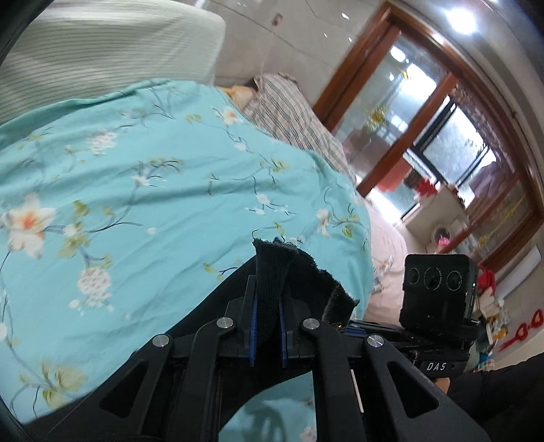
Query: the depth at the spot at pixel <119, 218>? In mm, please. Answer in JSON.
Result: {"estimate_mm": 234}
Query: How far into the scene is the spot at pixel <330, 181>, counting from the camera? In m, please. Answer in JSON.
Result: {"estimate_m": 0.497}
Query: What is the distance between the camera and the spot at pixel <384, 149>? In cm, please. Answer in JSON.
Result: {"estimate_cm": 175.7}
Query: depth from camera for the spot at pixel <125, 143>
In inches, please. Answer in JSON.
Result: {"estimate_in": 12.3}
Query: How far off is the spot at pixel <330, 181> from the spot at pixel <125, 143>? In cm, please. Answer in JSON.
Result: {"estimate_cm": 47.2}
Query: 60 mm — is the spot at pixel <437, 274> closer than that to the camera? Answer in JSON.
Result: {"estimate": false}
